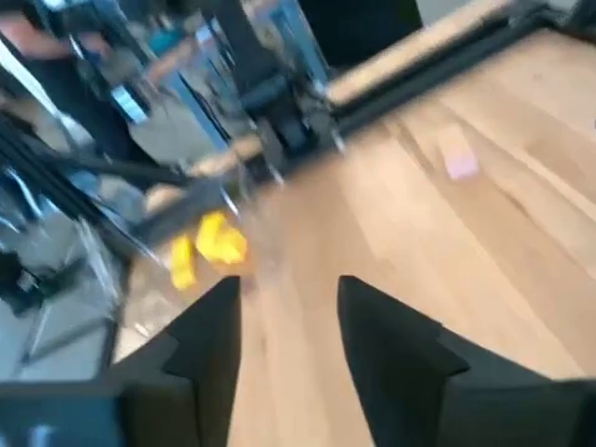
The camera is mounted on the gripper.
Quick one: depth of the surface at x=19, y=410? The camera is 0.031 meters from the surface at x=19, y=410.
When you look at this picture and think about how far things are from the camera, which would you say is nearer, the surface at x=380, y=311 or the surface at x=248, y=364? That's the surface at x=380, y=311.
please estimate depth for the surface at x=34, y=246 The camera is 3.172 meters from the surface at x=34, y=246.
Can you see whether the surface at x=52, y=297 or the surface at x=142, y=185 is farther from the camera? The surface at x=52, y=297, by depth.
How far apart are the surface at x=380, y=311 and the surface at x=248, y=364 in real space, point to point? Roughly 0.365 meters.
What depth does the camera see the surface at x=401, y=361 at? Somewhere near 0.072 meters.
